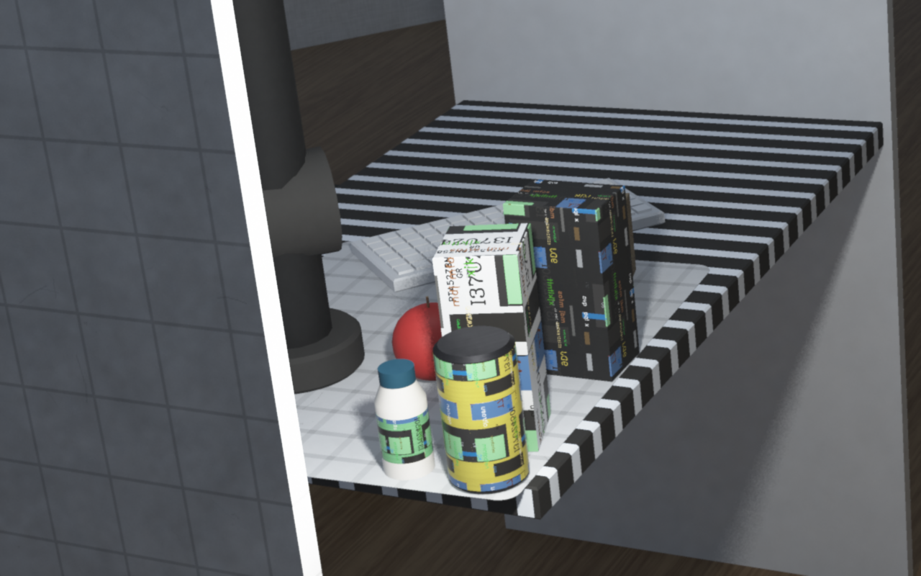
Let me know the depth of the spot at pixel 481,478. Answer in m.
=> 1.70 metres
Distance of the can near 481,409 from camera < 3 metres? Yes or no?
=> yes
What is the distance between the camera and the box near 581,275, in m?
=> 1.85 metres
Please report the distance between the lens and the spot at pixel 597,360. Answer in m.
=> 1.88 metres
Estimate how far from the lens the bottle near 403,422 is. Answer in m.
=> 1.73 metres
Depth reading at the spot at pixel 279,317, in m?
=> 1.34 metres
